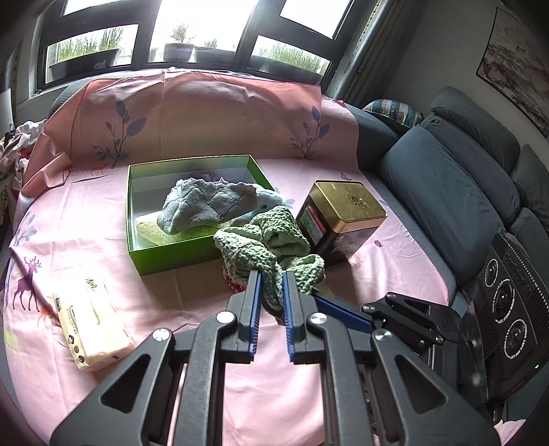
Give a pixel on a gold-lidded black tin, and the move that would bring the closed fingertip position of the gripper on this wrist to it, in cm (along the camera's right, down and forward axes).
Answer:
(343, 220), offset (9.6, -4.1, 15.4)

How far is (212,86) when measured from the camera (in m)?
0.479

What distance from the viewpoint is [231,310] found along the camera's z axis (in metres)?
0.085

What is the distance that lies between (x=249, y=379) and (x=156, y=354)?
238 millimetres

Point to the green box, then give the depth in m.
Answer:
[172, 254], 0.272 m

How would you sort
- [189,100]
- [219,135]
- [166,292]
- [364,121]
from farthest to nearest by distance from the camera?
[364,121], [219,135], [189,100], [166,292]

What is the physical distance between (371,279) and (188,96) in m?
0.635

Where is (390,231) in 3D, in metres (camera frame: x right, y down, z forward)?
(0.359, 0.023, 0.587)

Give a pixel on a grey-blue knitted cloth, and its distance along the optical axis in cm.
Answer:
(206, 206), 29.8 cm

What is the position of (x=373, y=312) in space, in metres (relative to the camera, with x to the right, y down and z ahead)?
(0.064, 0.058, 0.119)

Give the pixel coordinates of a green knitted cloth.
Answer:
[275,247]

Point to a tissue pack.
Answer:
(91,329)

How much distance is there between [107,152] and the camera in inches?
16.30

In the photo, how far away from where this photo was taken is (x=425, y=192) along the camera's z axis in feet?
2.299

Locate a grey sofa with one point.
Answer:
(456, 192)

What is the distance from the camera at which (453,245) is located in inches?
23.48

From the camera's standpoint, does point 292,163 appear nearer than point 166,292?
No

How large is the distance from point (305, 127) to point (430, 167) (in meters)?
0.580

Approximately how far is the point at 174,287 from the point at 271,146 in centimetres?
50.1

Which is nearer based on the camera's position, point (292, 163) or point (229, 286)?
point (229, 286)

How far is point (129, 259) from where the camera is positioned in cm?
28.3

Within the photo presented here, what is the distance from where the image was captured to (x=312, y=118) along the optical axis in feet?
2.043

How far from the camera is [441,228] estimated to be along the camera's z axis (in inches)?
25.26
